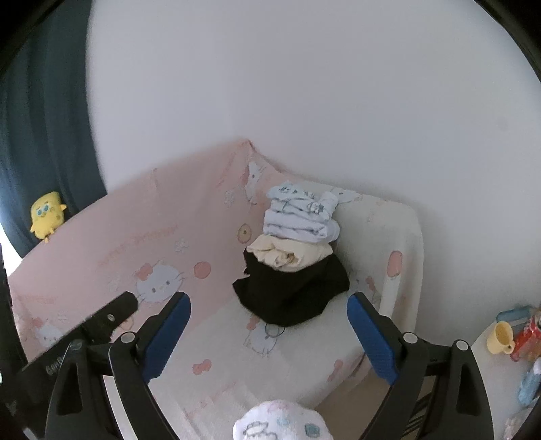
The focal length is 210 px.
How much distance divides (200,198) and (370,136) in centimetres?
61.0

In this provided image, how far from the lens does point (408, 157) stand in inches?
16.57

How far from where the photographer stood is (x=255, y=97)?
708 millimetres

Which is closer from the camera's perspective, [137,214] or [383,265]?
[383,265]

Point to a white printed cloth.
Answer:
(281, 421)

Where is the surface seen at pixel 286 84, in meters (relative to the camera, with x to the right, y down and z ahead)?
(0.055, -0.503, 0.579)

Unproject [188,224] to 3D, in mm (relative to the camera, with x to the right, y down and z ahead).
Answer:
(-296, -26, 715)

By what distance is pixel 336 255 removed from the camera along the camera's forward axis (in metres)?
0.547

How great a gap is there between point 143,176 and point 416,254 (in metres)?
0.853

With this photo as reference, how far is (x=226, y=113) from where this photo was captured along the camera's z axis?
0.833m

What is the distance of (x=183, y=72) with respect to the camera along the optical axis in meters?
0.640

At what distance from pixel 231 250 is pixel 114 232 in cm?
44.0

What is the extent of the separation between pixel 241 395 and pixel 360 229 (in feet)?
1.513

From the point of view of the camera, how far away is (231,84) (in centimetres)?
75.6

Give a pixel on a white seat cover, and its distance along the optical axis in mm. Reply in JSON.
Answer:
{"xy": [237, 359], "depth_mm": 426}

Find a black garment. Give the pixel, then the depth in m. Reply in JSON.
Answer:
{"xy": [294, 291], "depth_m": 0.468}

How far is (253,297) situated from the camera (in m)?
0.536

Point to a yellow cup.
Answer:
(502, 337)

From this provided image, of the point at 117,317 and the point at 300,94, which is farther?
the point at 300,94

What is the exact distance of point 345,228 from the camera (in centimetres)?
49.1

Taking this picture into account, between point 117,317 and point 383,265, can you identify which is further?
point 383,265
